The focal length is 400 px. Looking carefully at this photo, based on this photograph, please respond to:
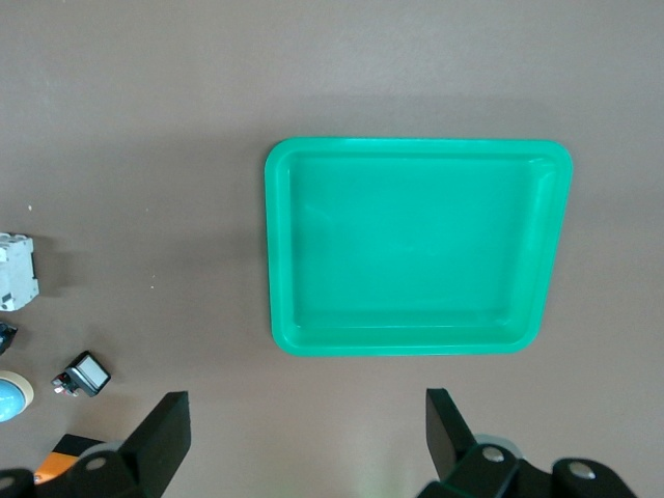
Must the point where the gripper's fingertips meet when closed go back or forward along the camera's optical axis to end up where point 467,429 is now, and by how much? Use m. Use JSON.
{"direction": "back", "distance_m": 0.045}

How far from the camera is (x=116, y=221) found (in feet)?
1.52

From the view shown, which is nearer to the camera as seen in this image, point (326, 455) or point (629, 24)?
point (629, 24)

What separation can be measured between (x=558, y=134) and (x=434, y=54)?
0.547 ft

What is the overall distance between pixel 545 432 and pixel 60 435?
2.307 ft

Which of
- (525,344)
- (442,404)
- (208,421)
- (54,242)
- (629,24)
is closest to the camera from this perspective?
(442,404)

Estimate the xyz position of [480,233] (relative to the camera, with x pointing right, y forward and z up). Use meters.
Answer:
(0.175, 0.481, 0.020)

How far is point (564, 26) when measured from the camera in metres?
0.41

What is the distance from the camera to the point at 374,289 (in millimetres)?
503

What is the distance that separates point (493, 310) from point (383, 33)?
355mm

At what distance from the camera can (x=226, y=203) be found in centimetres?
45.9

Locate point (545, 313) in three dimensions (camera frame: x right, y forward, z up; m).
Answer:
(0.275, 0.521, -0.083)

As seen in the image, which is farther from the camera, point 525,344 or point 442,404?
point 525,344

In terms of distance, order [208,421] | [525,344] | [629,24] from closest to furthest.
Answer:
1. [629,24]
2. [525,344]
3. [208,421]

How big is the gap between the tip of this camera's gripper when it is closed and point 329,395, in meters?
0.42

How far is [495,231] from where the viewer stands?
480 mm

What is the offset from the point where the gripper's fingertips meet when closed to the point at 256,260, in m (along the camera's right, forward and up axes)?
(-0.083, 0.320, 0.047)

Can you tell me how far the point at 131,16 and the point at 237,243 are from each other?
25.2cm

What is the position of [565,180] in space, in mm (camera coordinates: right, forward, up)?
(255, 439, 78)

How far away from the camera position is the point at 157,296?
49.7 centimetres

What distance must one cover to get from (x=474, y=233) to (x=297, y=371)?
29.1cm

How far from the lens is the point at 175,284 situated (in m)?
0.49

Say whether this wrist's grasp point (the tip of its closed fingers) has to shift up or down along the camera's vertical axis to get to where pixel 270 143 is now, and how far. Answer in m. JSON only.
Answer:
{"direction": "up", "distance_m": 0.176}

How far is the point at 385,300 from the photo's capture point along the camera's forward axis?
0.51 meters

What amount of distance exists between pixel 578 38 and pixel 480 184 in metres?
0.17

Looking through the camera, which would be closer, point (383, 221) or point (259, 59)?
point (259, 59)

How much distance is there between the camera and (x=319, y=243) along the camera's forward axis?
0.48 metres
